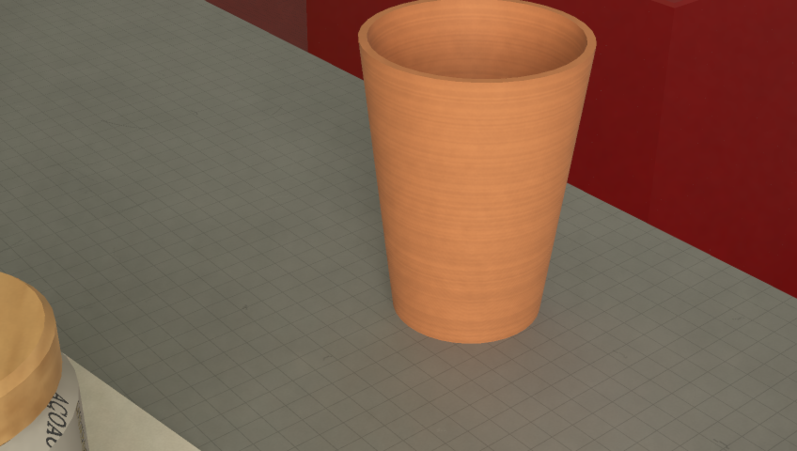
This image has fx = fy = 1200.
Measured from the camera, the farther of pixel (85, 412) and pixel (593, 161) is pixel (593, 161).
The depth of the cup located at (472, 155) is 39.0 centimeters.
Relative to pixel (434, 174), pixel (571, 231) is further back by 11.1 centimeters.
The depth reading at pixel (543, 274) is 44.1 centimeters.
